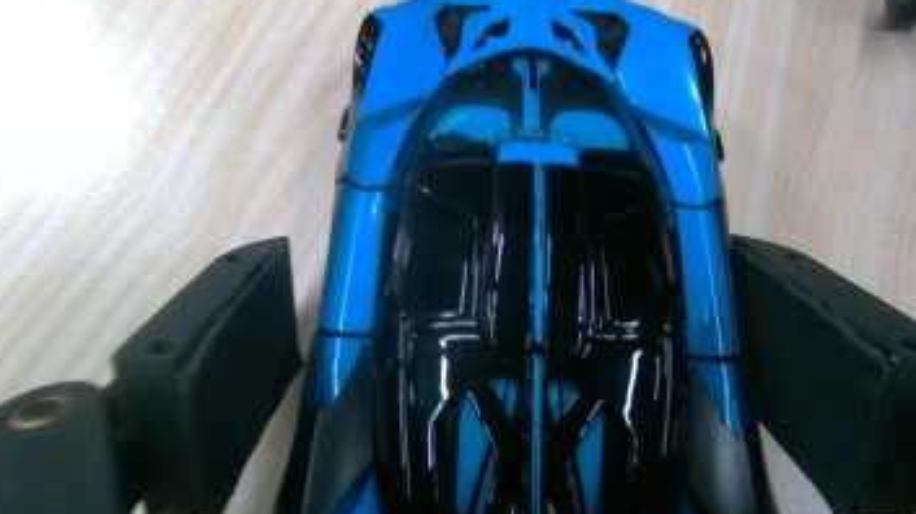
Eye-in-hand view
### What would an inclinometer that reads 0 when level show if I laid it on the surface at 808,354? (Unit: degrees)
88

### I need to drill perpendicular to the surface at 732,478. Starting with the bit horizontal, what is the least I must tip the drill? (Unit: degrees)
82

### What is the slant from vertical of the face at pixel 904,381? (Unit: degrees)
49

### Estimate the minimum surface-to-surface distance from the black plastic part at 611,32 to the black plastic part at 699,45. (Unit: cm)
1.1

